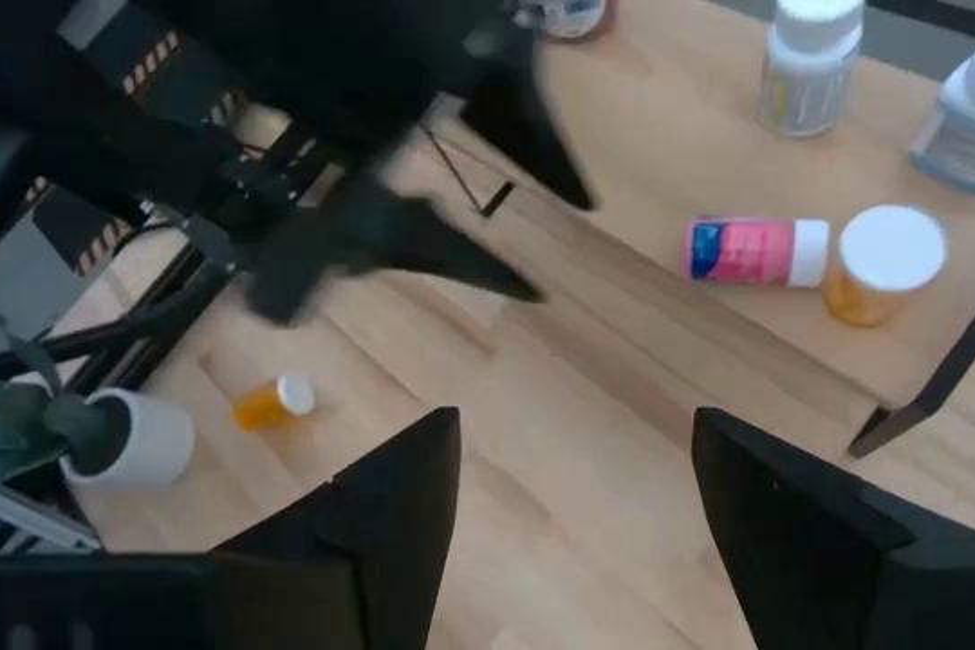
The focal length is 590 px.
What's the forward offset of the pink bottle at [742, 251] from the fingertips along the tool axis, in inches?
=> 9.1 in
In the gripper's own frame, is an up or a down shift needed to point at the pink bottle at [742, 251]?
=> Down
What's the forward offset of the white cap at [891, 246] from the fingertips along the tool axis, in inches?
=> 7.1 in
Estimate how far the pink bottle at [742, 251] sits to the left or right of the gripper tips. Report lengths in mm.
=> Right by 112 mm
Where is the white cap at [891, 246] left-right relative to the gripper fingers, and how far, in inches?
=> Right by 6.5 in
